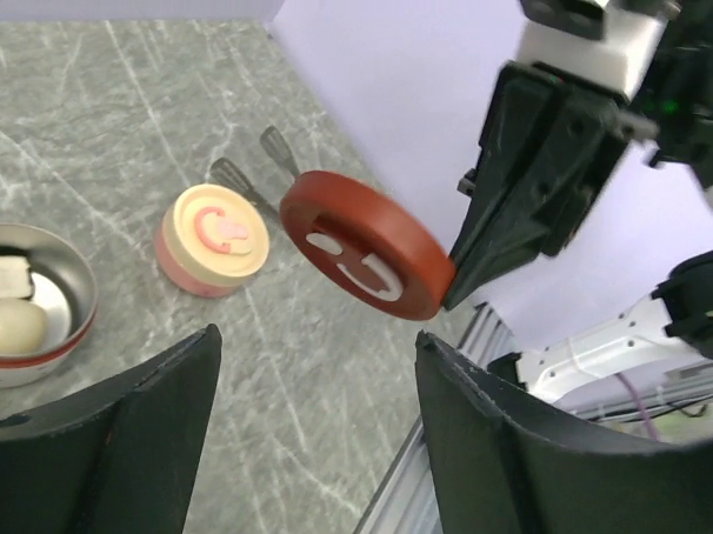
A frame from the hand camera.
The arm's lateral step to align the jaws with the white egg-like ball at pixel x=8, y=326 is 24.2 centimeters to the left.
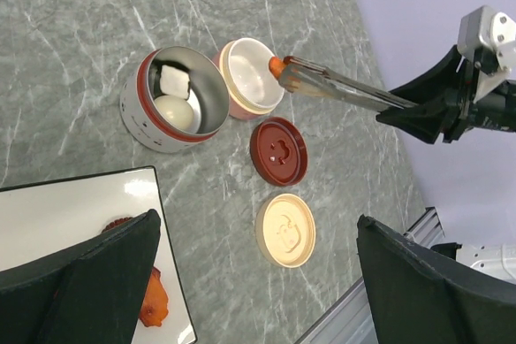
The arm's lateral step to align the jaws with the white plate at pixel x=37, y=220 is 22.1 centimeters to the left.
